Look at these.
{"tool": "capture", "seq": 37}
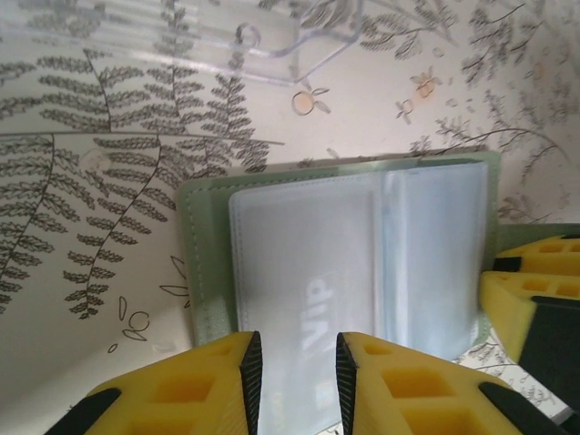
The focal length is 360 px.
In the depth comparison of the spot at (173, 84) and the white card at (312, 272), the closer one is the spot at (173, 84).
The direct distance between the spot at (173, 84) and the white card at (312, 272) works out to 7.4 cm.
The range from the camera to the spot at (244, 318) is 11.5 cm.
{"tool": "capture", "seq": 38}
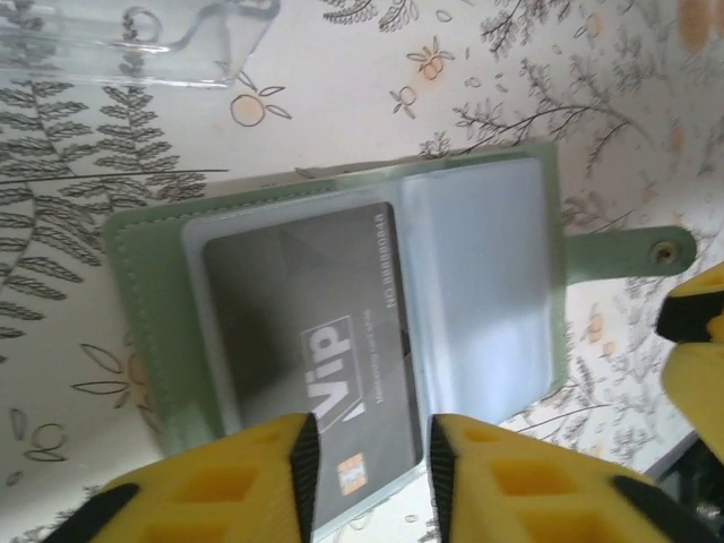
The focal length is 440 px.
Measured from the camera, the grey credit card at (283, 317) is 11.0 cm away.
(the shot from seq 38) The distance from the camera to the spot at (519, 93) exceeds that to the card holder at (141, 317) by 6.4 cm.
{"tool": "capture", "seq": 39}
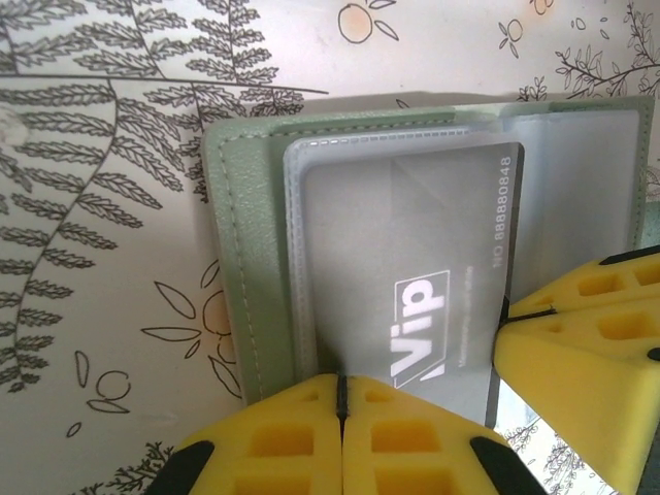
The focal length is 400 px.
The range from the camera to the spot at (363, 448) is 6.1 cm.
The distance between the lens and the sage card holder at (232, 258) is 7.7 cm.
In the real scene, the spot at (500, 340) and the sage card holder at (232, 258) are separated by 7.6 cm, point to point.
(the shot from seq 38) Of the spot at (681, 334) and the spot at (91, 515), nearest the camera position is the spot at (91, 515).
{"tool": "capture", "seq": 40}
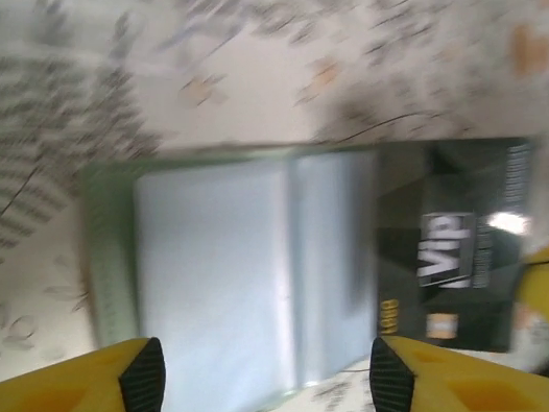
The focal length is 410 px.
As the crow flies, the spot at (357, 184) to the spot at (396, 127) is 4.3 cm.
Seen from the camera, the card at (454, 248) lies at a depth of 15.5 cm.
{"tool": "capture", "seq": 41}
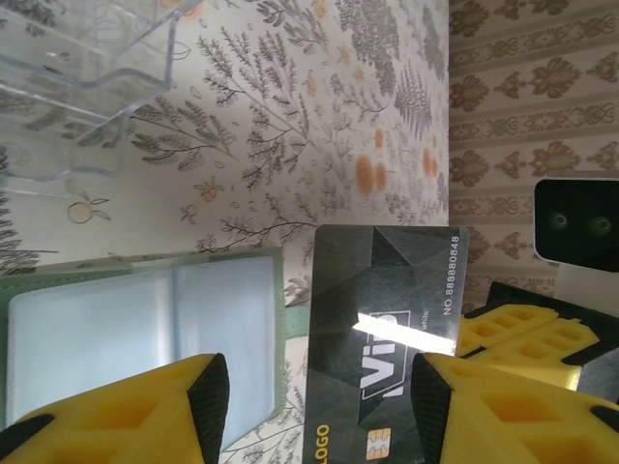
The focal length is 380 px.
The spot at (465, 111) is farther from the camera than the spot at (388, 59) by 29.4 cm.
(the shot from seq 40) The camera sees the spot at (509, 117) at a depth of 28.4 cm.
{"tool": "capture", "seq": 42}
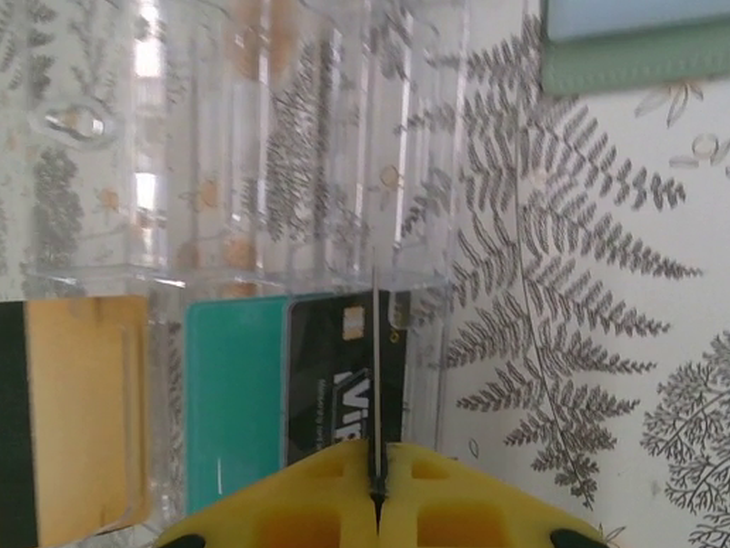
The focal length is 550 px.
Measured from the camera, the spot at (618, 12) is 15.6 cm away.
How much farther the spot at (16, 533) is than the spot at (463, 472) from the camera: 10.3 cm.
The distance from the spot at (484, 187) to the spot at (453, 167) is 1.4 cm.
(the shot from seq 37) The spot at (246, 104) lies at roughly 11.3 cm from the camera.
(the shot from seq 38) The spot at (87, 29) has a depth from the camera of 9.1 cm.
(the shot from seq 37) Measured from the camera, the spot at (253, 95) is 11.3 cm away.
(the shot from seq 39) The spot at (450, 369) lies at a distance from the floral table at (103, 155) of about 9.4 cm.
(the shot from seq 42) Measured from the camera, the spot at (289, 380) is 17.9 cm away.
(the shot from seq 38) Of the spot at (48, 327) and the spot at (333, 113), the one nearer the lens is the spot at (48, 327).
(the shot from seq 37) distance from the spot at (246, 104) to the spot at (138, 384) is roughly 8.3 cm
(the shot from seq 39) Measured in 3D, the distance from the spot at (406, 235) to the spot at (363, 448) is 4.6 cm.
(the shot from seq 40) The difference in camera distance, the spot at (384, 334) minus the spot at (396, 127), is -3.2 cm.
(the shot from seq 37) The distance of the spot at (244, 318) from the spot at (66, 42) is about 9.0 cm.
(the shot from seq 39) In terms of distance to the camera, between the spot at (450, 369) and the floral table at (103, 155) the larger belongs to the spot at (450, 369).
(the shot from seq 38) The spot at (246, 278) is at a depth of 10.4 cm.
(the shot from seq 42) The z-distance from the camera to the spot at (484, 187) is 18.9 cm.
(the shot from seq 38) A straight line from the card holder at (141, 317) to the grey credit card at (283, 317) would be 3.2 cm long.
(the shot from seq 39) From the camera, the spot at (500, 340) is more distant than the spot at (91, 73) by 4.4 cm.
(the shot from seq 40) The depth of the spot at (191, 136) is 13.6 cm.
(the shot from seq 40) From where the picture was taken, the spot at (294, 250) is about 16.3 cm away.
